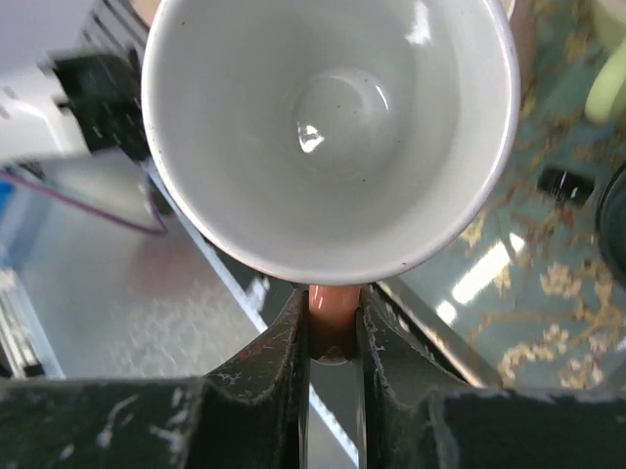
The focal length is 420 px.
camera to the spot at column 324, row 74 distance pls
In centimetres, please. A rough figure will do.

Maybe 13 centimetres.

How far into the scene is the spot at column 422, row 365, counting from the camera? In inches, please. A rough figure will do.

I'd say 3 inches.

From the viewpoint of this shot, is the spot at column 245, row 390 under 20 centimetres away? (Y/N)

Y.

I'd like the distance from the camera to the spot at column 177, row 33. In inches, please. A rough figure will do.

4 inches or so.

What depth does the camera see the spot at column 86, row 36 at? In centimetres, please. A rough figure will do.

66 centimetres, roughly.

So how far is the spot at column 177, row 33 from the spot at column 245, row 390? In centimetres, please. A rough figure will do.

Around 8 centimetres.

